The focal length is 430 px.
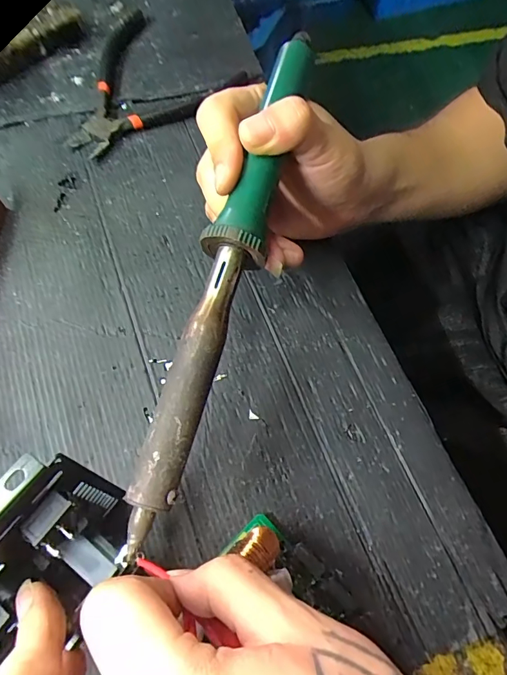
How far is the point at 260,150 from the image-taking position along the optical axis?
205 mm

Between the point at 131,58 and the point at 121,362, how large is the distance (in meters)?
0.277

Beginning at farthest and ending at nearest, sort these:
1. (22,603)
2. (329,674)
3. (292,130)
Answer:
1. (292,130)
2. (22,603)
3. (329,674)

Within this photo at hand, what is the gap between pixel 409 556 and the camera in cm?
22.2

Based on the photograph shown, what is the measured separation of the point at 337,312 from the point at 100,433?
16.1 cm

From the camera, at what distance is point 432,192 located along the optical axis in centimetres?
31.2

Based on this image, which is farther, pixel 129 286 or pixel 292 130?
pixel 129 286

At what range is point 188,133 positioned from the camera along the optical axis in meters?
0.340

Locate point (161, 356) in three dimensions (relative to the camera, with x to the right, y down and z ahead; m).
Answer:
(-0.056, 0.012, 0.262)

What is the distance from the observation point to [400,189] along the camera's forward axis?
0.293 meters

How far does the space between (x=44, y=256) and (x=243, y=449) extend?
0.605 ft

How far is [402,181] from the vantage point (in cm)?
28.9

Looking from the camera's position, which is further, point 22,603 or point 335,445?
point 335,445

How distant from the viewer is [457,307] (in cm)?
36.3

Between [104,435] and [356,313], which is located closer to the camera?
[104,435]

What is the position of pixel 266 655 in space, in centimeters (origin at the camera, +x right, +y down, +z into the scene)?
(0.4, 9.1, 12.2)

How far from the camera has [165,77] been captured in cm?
36.0

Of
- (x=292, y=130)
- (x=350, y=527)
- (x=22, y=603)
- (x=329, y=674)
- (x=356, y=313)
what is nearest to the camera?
(x=329, y=674)

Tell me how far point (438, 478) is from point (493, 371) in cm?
13.2

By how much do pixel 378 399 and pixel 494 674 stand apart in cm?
14.0

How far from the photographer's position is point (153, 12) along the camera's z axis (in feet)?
1.310

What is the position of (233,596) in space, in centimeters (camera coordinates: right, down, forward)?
(-0.7, 9.1, 15.0)

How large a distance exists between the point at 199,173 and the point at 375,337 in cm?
14.5
